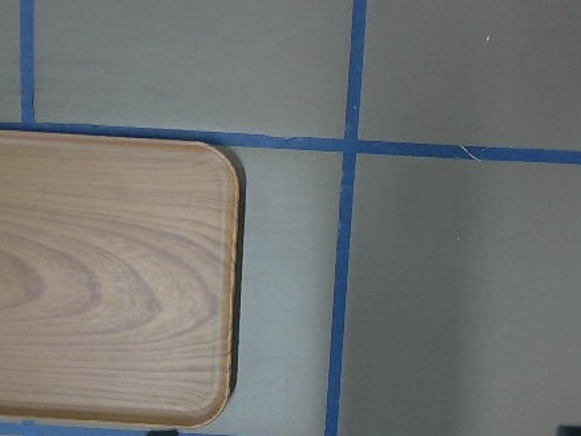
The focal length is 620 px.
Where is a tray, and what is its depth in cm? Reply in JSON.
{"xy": [47, 274], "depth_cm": 48.3}
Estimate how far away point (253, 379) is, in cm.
49.4
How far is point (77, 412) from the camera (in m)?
0.496
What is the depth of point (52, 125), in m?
0.470
